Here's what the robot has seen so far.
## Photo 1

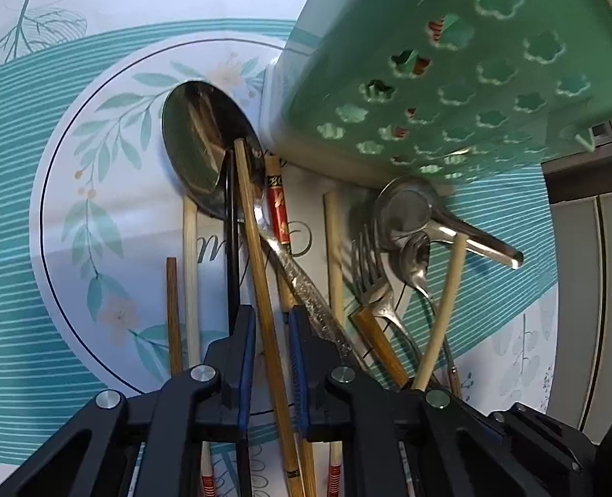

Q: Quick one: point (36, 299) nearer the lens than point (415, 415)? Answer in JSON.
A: {"result": false}
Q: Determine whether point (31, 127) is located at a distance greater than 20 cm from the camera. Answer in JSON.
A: {"result": false}
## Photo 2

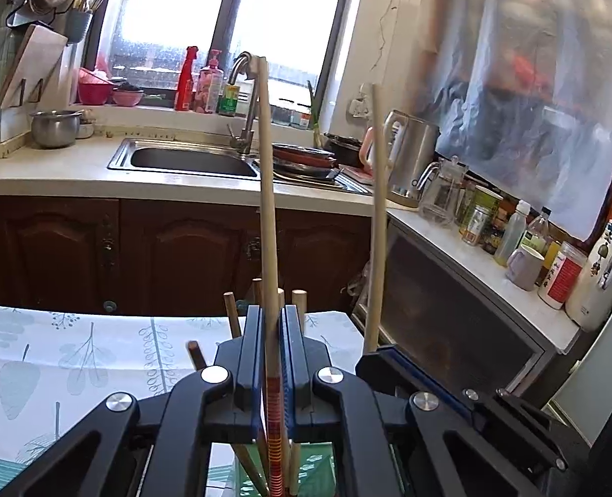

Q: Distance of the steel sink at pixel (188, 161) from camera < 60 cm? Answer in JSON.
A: {"result": false}
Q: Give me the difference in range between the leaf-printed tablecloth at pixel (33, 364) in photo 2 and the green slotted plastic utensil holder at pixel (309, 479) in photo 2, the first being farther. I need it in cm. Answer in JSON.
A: {"result_cm": 6.0}
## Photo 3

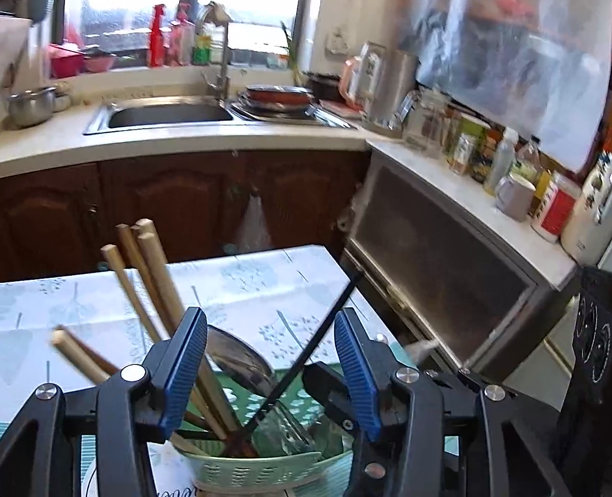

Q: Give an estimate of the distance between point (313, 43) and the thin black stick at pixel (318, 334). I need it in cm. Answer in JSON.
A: {"result_cm": 144.2}
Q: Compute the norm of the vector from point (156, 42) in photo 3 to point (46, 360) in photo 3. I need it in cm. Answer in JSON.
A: {"result_cm": 129.1}
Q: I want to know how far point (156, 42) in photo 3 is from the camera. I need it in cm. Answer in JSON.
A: {"result_cm": 98.4}
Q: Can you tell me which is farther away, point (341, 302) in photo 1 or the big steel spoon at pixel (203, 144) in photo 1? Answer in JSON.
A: {"result": "point (341, 302) in photo 1"}
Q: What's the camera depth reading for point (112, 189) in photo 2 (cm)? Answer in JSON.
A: {"result_cm": 57.6}
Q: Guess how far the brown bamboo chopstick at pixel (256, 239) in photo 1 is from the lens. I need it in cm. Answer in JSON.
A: {"result_cm": 13.6}
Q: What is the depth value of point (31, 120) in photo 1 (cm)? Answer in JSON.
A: {"result_cm": 10.1}
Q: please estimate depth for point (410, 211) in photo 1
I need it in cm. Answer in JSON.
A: {"result_cm": 16.0}
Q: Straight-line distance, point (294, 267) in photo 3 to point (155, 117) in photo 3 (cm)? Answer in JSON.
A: {"result_cm": 69.8}
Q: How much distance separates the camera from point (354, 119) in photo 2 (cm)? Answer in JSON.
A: {"result_cm": 142.0}
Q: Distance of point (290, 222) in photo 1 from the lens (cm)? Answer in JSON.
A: {"result_cm": 15.1}
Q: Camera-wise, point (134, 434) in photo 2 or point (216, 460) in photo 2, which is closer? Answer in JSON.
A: {"result": "point (134, 434) in photo 2"}
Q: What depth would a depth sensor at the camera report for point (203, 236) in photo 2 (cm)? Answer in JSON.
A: {"result_cm": 74.2}
